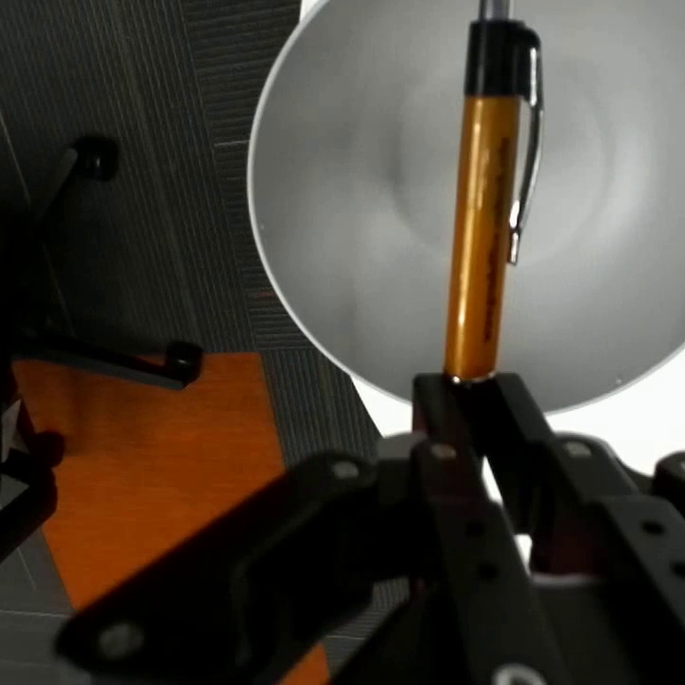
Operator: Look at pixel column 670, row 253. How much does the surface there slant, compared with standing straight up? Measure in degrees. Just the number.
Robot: 23
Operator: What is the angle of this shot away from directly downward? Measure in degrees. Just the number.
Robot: 30
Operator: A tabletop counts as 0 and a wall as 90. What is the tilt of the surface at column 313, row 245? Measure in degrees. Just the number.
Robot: 65
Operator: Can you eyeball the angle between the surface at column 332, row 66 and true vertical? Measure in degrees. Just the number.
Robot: 23
